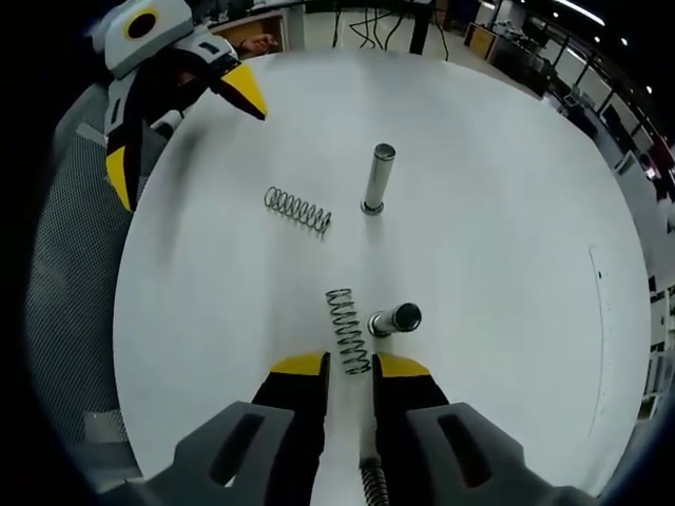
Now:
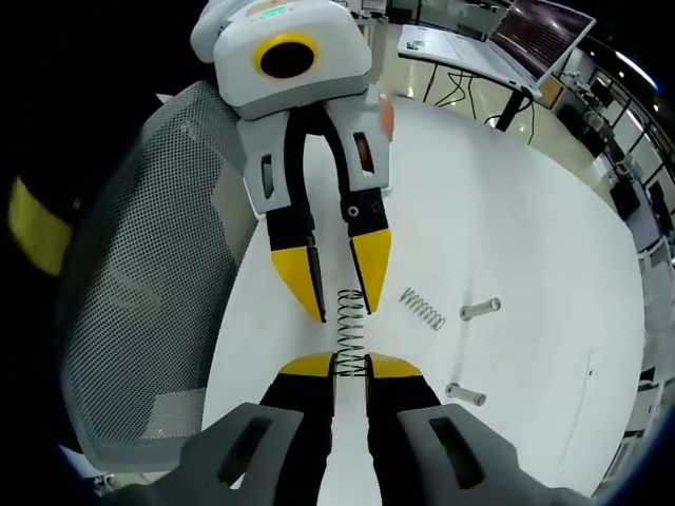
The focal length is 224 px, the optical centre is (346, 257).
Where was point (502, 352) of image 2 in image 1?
[454, 254]
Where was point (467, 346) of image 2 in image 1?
[386, 250]
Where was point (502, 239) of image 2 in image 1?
[412, 126]
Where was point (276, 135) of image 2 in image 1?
moved
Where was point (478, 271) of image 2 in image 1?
hidden
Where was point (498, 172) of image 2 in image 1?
[400, 79]
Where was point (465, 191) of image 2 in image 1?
[355, 95]
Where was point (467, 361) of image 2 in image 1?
[393, 273]
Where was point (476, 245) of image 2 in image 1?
[372, 134]
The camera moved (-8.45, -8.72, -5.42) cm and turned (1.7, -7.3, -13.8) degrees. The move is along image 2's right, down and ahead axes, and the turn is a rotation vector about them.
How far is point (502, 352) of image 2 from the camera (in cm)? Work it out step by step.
In image 1: (454, 254)
Lens distortion: too large to triangulate
Depth: about 19.7 cm
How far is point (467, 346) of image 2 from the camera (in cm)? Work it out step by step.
In image 1: (386, 250)
Lens distortion: too large to triangulate
Depth: about 20.3 cm
